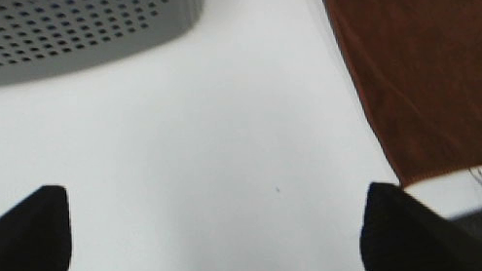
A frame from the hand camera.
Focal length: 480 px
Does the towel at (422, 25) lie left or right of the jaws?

Right

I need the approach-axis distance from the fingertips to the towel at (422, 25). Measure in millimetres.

290 mm

